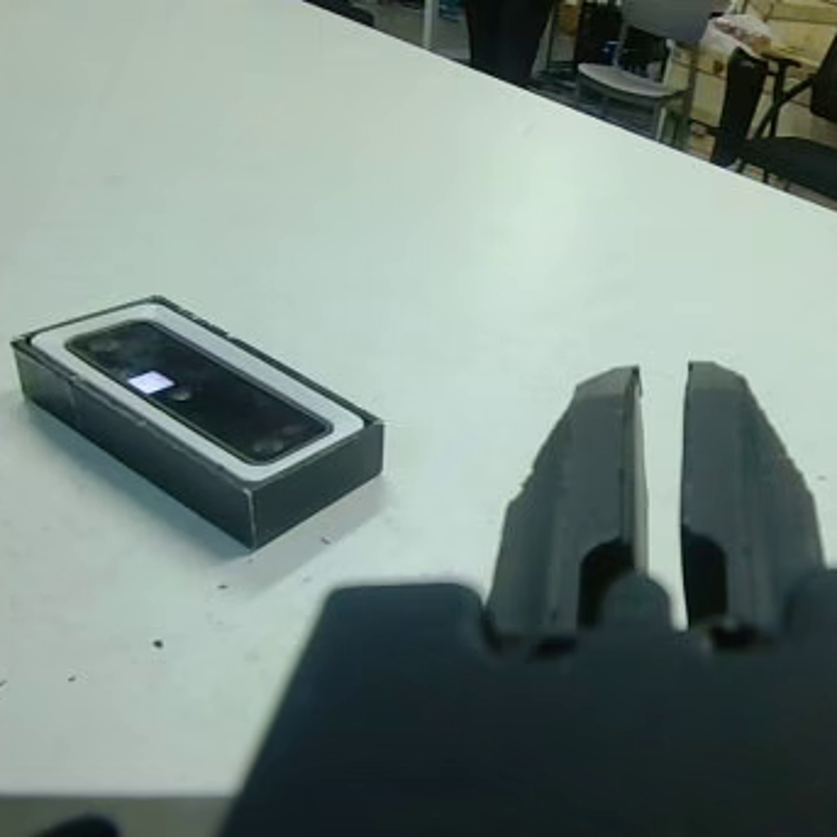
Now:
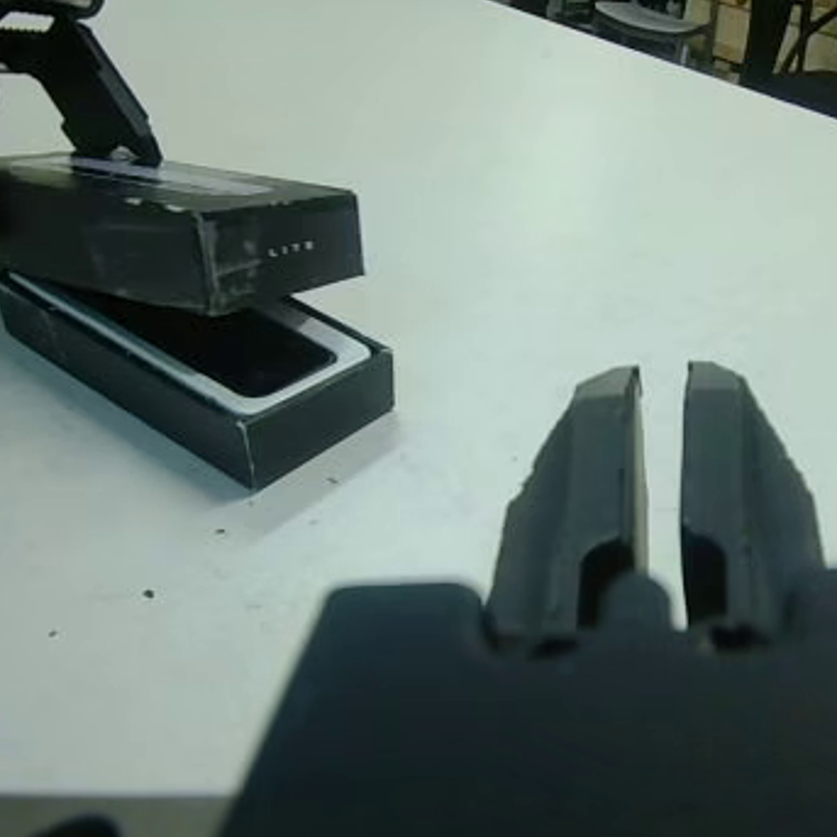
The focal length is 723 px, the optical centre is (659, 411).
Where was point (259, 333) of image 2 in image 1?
[263, 403]
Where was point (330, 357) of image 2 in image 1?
[328, 428]
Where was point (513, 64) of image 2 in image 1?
[499, 137]
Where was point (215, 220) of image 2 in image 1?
moved
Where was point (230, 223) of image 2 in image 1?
moved
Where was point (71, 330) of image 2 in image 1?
[90, 398]
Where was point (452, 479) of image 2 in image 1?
[434, 541]
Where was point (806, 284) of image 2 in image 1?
[764, 359]
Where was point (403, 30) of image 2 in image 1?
[395, 101]
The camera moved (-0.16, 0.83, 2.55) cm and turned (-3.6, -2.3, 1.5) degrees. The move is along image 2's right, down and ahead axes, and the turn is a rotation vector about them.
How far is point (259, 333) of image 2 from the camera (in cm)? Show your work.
In image 1: (263, 403)
Lens distortion: small
With the camera's turn undone = (263, 403) rotated by (3.6, 2.3, -1.5) degrees = (298, 368)
Shift in x = 298 - 259 = 39 px
Pixels from centre = 298 - 659 = -361 px
Depth = (focal length * move right - pixels from centre * move ahead) / shift = (723 * (-0.16) - (-361) * 2.55) / 39 = (-115.68 - (-920.55)) / 39 = 804.87 / 39 = 20.6 cm
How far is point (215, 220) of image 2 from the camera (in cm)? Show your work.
In image 1: it moved, so can't triangulate
Depth by eye ~ 17.1 cm
